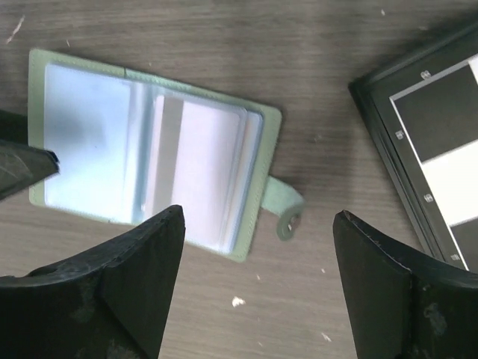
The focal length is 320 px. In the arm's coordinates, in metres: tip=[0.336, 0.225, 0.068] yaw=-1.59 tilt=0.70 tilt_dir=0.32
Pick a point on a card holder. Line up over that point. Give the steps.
Card holder: pixel (160, 142)
Where the gripper would land: (283, 188)
Offset right in the image ≈ -0.076 m
Offset up in the image ≈ 0.028 m
Image right, in the arm's axes = (cos(yaw), sin(yaw)) = (cos(-1.59), sin(-1.59)) = (-0.019, -1.000)
Image up, in the arm's axes = (-sin(yaw), cos(yaw)) = (1.000, -0.019)
Move = offset right * image right + offset up * image up = -0.076 * (-0.019, -1.000) + 0.028 * (1.000, -0.019) = (0.029, 0.075) m
Target = tip + move = (0.336, 0.225) + (0.029, 0.075) = (0.365, 0.300) m
Length of the move = sqrt(0.029^2 + 0.075^2) = 0.080 m
Lined up before the move (within 0.02 m)? 0.080 >= 0.02, so no
